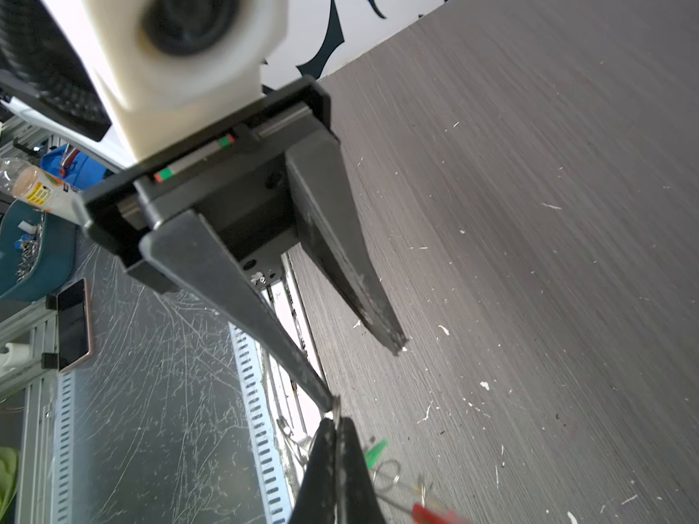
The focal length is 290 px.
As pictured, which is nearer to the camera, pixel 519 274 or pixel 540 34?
pixel 519 274

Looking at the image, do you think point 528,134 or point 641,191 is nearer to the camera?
point 641,191

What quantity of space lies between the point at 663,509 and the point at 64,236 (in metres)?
1.006

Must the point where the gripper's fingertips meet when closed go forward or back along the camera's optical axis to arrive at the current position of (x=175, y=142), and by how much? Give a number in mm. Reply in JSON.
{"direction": "forward", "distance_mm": 18}

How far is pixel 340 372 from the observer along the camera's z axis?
1.342 ft

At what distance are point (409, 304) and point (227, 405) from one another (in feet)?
0.997

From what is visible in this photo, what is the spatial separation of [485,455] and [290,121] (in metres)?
0.389

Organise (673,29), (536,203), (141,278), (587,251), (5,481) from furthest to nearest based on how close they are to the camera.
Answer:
(5,481)
(673,29)
(536,203)
(587,251)
(141,278)

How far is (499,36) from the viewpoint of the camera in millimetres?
521

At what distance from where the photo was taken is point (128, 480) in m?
0.431

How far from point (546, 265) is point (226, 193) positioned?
412mm

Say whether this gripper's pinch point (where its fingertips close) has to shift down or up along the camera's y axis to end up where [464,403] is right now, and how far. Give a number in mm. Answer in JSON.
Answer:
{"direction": "down", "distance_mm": 111}

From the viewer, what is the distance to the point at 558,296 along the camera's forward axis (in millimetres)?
375

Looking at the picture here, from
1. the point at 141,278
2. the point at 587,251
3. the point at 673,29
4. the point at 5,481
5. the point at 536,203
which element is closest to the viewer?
the point at 141,278

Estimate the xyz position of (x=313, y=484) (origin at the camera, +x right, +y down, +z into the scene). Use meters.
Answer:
(-0.008, 0.047, 0.065)

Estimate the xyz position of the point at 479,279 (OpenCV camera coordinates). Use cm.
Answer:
(17.3, 2.3, 40.4)

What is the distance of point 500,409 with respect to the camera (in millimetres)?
353

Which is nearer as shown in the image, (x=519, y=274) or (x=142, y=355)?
(x=519, y=274)

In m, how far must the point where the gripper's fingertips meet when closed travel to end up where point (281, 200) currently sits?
0.090

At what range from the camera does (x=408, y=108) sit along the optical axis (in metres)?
0.521

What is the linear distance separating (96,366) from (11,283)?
303 mm

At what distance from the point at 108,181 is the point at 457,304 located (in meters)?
0.386

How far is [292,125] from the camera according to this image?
11.7 cm

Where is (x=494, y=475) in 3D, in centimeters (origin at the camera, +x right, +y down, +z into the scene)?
(16.2, 22.5, 33.5)

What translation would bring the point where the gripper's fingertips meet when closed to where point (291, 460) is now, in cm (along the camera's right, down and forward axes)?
(-7.4, 19.8, 29.3)

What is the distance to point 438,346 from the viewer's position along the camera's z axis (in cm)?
39.0

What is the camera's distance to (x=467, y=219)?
43.3 centimetres
